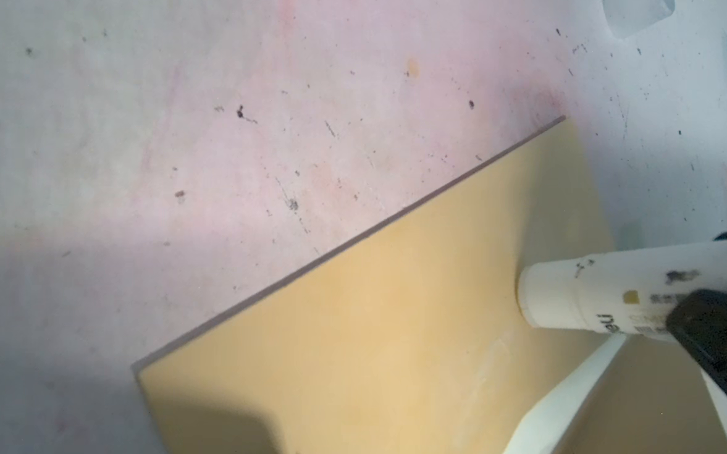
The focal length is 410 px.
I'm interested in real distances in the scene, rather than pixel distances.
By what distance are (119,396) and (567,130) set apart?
0.724 feet

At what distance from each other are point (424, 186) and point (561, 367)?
0.096 m

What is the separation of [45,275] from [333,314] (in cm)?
7.0

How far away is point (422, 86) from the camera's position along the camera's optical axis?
0.515 ft

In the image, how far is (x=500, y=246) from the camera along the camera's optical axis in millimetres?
170

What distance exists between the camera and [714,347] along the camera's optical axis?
0.129 meters

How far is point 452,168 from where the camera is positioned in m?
0.160

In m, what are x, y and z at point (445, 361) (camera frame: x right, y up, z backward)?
(0.025, -0.041, -0.140)

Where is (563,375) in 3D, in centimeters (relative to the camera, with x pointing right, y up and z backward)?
(7.8, -5.7, -18.6)

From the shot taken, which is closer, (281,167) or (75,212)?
(75,212)

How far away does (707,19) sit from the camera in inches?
17.23

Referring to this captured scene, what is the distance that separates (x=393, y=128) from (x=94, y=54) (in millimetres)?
91

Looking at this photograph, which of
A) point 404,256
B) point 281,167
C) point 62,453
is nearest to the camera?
point 62,453

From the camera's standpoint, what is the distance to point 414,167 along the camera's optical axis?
0.147 meters

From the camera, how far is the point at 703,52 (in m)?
0.411

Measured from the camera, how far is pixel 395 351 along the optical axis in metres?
0.127

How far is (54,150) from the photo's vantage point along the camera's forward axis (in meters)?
0.075

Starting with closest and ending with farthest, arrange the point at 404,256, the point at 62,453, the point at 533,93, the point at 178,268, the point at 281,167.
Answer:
the point at 62,453 → the point at 178,268 → the point at 281,167 → the point at 404,256 → the point at 533,93

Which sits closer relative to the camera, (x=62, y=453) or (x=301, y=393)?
(x=62, y=453)

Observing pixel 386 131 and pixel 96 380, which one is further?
pixel 386 131

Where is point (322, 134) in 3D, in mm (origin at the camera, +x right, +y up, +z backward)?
(-13, 25, -122)

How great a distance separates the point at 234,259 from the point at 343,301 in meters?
0.034

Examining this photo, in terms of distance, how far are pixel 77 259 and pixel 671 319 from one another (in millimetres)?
156
